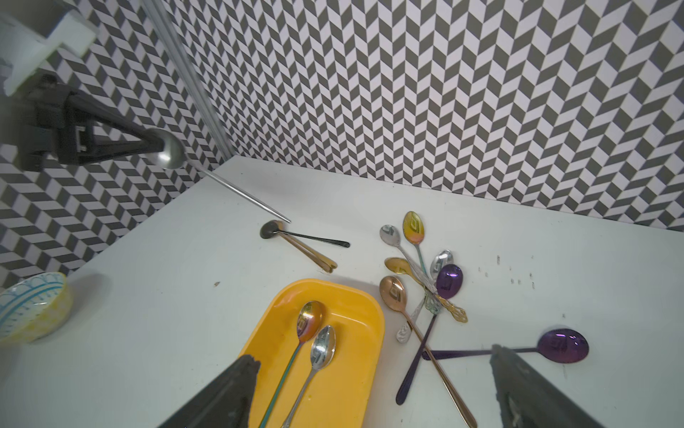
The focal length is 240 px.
1. Is 800 millimetres more than the distance from the fingertips to the purple spoon at (561,345)? True or false?
True
2. How far away along the pointing direction is the round-bowled silver spoon at (324,342) from the gripper fingertips in millimeters? Number only.
161
3. Should the TCP slide left or right to align with the round-bowled silver spoon at (324,342)?
left
4. Figure out whether the iridescent spoon at (310,318) lies left or right of the hand.
left
